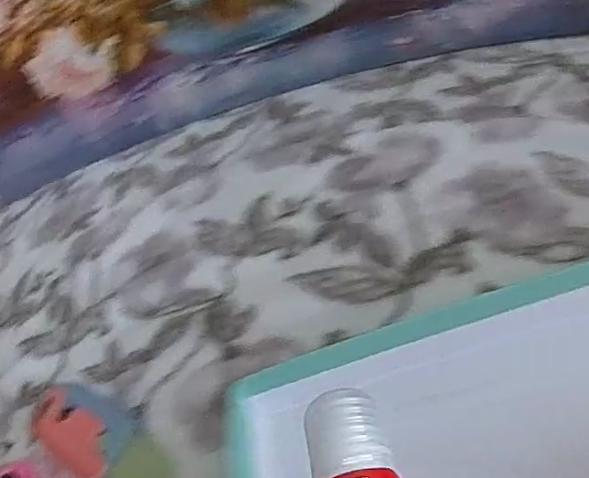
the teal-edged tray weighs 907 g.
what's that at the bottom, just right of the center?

a ridged white cap with red below it

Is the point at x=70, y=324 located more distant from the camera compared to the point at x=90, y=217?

No

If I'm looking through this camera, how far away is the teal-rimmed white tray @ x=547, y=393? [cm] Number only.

21.1

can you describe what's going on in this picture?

a white tray with a teal rim sits on a pale floral fabric, with a ridged white cap and a bit of red showing at the tray's corner. there's a colorful item in the lower left, and a blue and purple printed surface with golden and pink shapes runs across the top left. the shot is a bit blurry and nothing seems to be gripped.

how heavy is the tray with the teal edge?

907 g

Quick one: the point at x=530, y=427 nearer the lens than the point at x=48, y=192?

Yes

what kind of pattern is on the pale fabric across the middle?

grey flowers and leaves

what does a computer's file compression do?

makes files take up less space

